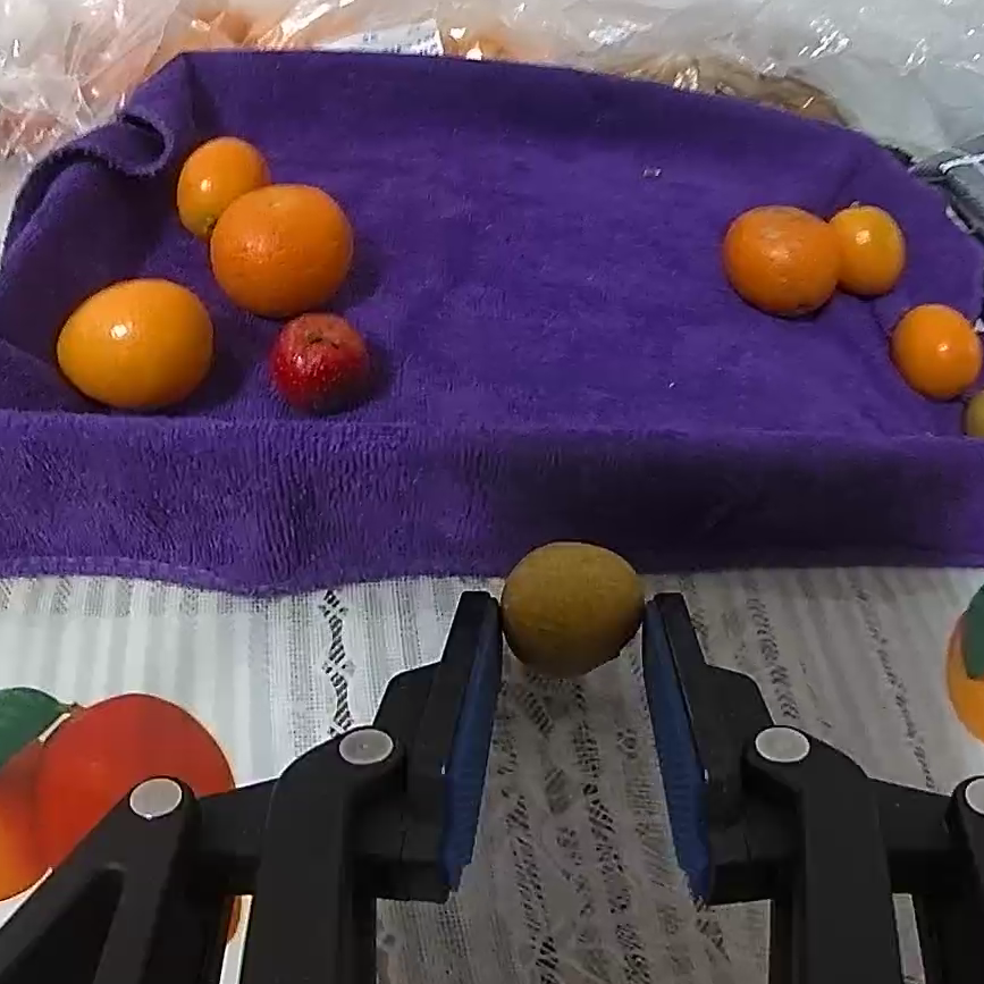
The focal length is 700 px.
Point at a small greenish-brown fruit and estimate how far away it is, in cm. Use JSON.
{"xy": [573, 608], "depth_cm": 11.4}
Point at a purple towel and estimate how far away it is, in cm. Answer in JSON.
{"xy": [560, 330], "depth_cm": 20.0}
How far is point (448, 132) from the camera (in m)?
0.262
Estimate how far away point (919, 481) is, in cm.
15.5
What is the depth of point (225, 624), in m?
0.127
